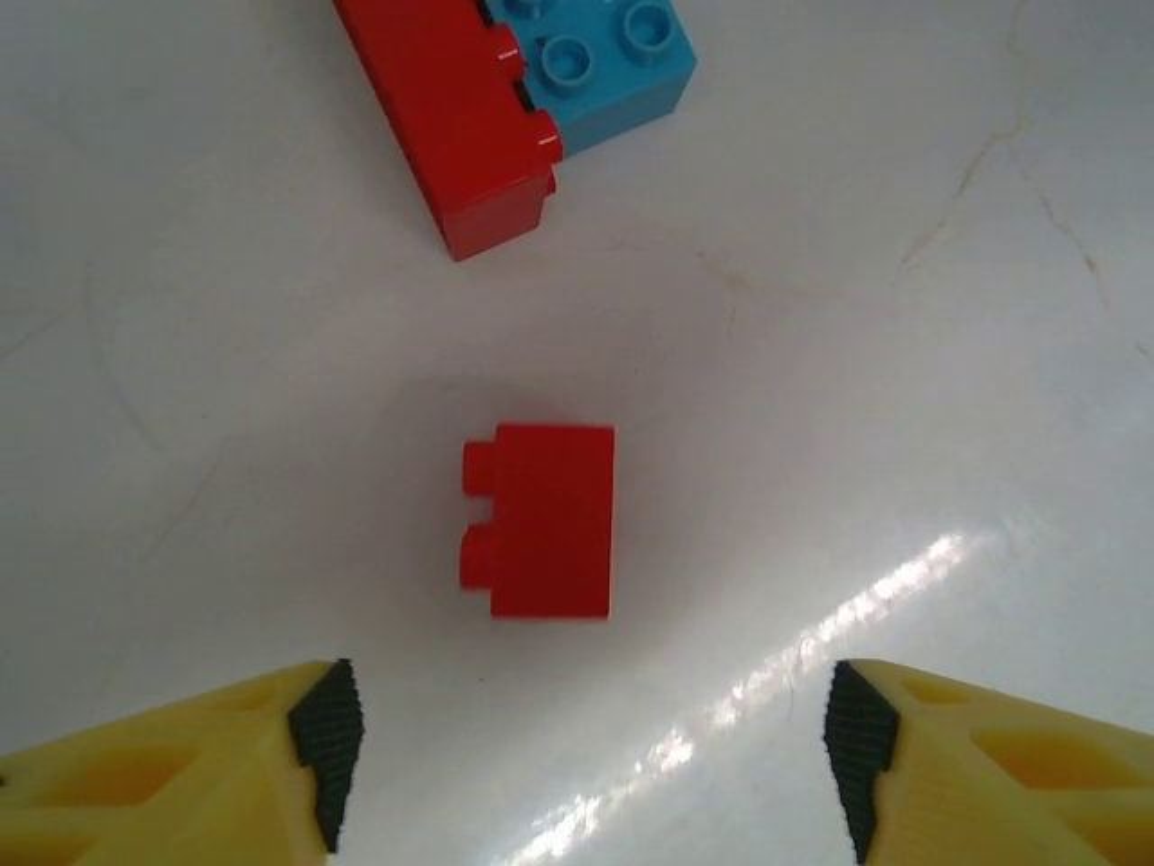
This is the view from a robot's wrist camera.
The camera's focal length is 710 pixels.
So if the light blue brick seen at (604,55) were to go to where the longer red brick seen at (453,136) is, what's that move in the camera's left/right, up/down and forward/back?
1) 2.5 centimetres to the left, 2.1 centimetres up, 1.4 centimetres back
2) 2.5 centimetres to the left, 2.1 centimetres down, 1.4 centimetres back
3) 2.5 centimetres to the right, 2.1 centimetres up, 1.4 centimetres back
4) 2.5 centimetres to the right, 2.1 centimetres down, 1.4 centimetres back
2
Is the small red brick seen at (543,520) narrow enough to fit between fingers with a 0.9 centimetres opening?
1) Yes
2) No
2
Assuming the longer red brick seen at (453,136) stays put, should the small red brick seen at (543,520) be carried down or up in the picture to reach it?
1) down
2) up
2
